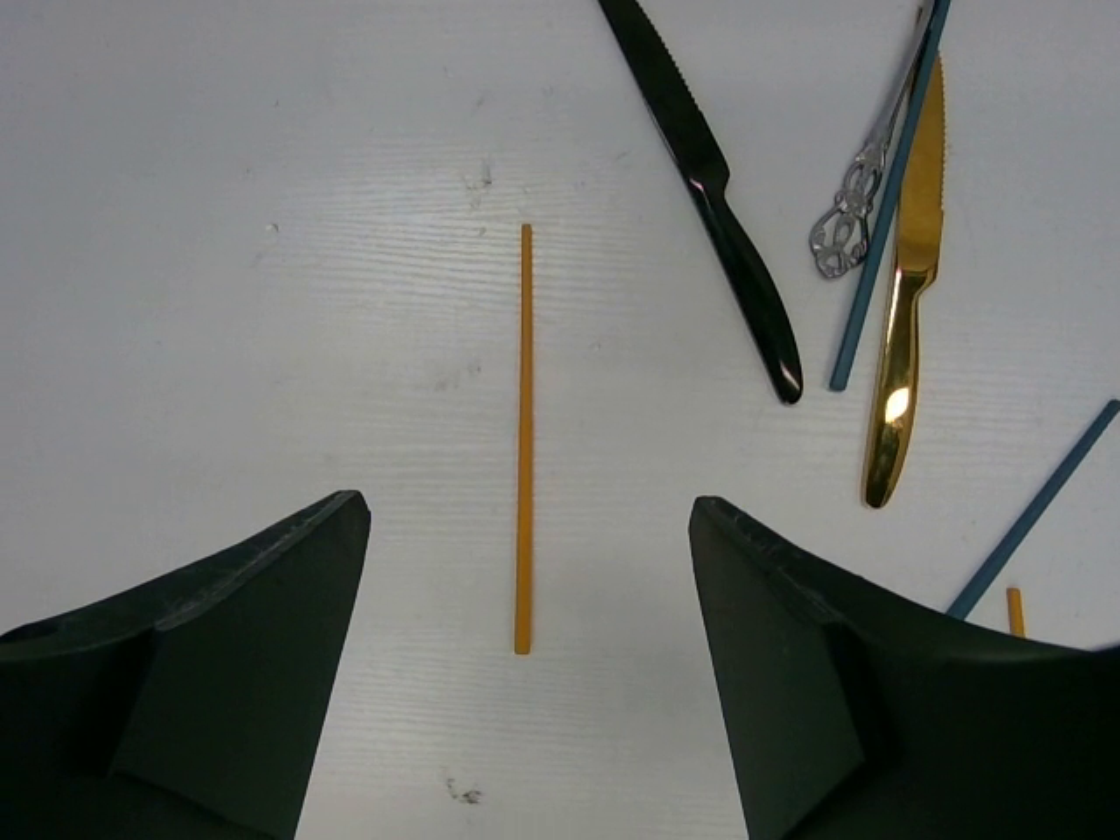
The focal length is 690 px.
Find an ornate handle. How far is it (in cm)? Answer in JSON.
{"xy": [844, 230], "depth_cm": 29.6}
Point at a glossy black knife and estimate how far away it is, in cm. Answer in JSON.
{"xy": [718, 195], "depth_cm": 29.3}
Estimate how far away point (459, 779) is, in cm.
30.6
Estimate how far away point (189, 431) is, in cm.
30.3
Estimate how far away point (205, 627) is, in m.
0.082
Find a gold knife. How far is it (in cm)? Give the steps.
Pixel: (902, 350)
Edges: (882, 507), (940, 61)
Apparent size = √((940 − 882)² + (507 − 61)²) = 450 px
True size ≈ 19.5 cm
Depth = focal length × true size ÷ apparent size = 690 × 19.5 ÷ 450 = 29.9 cm
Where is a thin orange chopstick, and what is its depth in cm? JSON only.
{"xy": [522, 440], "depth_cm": 30.1}
